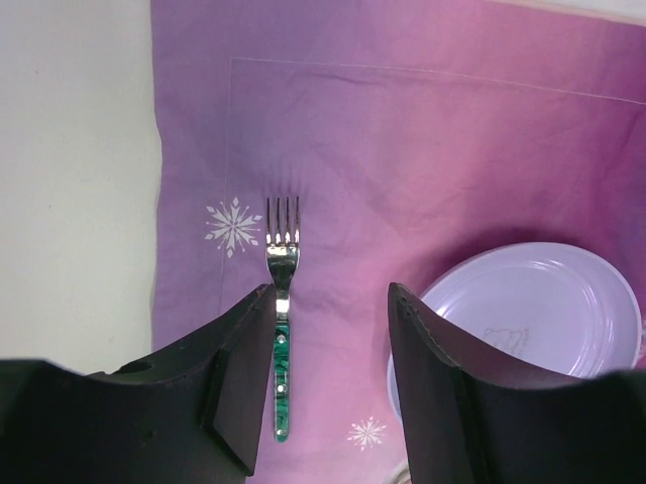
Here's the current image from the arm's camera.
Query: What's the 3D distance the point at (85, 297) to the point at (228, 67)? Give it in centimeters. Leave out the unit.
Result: 19.7
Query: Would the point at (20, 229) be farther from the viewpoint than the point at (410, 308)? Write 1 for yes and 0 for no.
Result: 1
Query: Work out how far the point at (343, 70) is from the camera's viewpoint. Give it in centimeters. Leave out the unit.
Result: 25.5
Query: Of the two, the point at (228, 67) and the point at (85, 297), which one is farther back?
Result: point at (85, 297)
